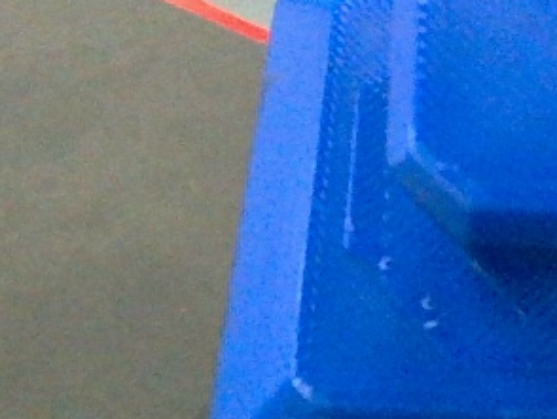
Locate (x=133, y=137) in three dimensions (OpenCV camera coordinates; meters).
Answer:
(-0.106, -0.055, 0.602)

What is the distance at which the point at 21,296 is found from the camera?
444 mm

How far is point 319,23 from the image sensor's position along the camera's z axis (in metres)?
0.071

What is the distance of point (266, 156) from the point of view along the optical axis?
0.068 metres

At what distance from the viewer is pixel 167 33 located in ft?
2.553

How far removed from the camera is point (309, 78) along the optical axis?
0.222 feet

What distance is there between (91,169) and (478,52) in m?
0.522

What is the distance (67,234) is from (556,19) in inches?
18.16

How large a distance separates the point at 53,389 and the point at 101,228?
13.3 cm

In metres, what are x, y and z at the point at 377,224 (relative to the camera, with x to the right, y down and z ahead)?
(0.008, 0.001, 0.061)

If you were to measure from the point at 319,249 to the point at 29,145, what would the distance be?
0.565 meters

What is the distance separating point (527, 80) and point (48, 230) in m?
0.469

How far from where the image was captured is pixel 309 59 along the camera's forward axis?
0.069 metres

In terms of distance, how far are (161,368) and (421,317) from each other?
34.8 centimetres

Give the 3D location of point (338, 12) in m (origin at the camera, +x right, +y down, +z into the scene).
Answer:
(0.006, -0.018, 0.071)

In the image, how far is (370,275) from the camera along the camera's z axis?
0.197ft

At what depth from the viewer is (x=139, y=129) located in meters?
0.611

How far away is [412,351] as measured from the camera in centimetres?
5.8
